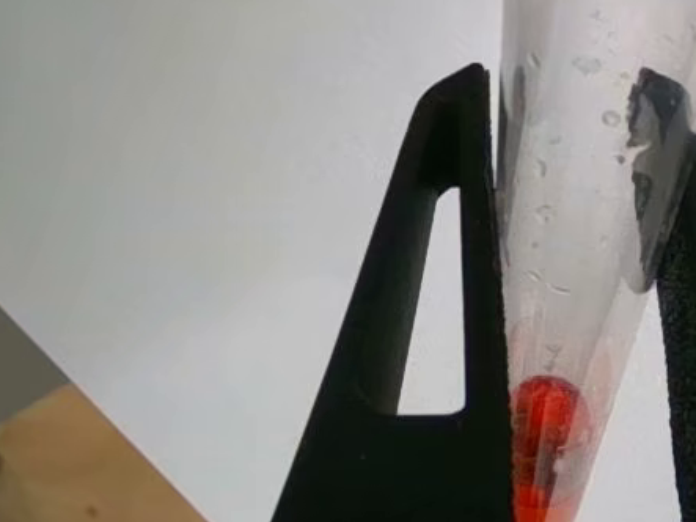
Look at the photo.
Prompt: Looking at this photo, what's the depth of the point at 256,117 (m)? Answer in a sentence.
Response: The image puts the point at 256,117 at a depth of 0.377 m.

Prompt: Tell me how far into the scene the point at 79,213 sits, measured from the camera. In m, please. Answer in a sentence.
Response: In camera coordinates, the point at 79,213 has a depth of 0.459 m.

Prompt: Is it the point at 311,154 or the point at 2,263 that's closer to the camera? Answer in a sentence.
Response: The nearer to the camera, of the point at 311,154 and the point at 2,263, is the point at 311,154.

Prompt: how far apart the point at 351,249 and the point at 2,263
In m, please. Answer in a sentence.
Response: In the real scene, the point at 351,249 and the point at 2,263 are separated by 0.210 m, point to point.

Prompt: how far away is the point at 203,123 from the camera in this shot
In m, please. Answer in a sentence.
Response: The camera is separated from the point at 203,123 by 0.395 m.

